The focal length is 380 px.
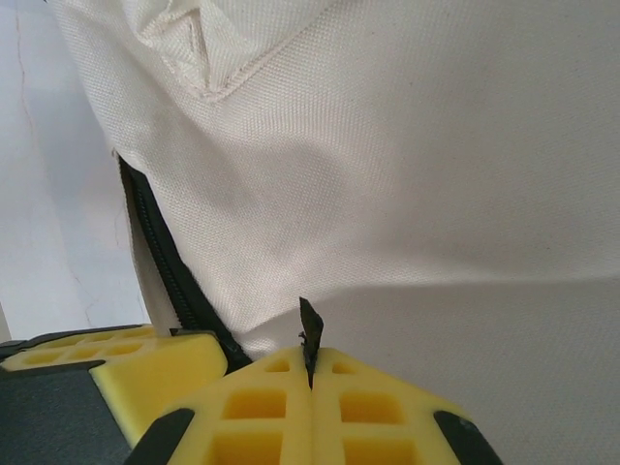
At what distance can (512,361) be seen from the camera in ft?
0.518

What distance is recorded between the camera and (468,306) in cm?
16.3

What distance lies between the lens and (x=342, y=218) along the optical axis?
0.183 metres

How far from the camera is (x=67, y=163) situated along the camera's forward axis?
301 mm

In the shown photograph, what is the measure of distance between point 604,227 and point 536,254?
0.076 ft

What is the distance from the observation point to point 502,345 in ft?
0.520

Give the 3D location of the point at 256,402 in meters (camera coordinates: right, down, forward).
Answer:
(-0.010, 0.033, 0.073)

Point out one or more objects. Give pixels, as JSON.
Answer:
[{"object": "black zipper", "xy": [155, 243]}]

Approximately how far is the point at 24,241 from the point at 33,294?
0.059 meters

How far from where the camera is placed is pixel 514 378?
6.25 inches

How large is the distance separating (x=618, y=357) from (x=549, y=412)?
36mm

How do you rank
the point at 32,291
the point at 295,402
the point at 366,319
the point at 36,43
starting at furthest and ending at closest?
the point at 32,291 > the point at 36,43 > the point at 366,319 > the point at 295,402

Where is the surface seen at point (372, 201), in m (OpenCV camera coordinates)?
(0.029, -0.014, 0.174)

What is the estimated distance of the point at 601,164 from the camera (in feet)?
0.419

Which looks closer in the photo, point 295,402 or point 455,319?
point 295,402

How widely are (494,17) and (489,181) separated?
58mm

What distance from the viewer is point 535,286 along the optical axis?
5.81 inches

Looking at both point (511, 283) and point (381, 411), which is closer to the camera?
point (381, 411)
